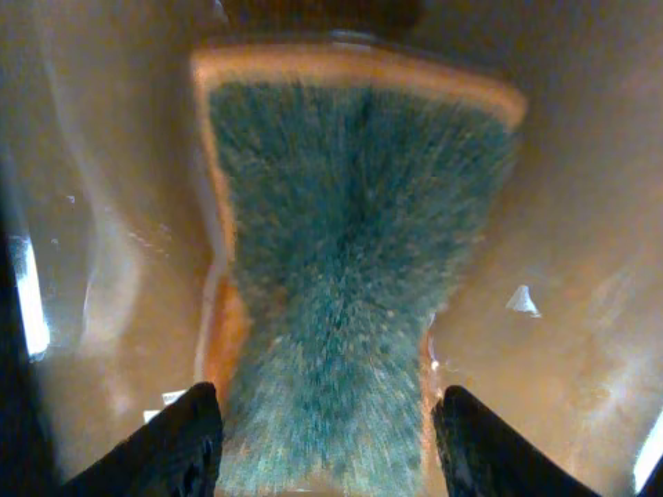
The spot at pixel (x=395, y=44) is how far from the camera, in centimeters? The camera is 8.3 centimeters from the spot at pixel (x=395, y=44).
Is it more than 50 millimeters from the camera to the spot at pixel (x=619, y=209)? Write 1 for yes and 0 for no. 1
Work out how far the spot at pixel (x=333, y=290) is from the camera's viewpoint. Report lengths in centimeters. Roughly 8.8 centimeters.
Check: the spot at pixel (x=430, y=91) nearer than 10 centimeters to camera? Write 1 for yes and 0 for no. 1
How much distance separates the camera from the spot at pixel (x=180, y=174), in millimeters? Maybe 92 millimeters.
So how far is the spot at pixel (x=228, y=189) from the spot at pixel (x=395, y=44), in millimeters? About 41 millimeters apart.
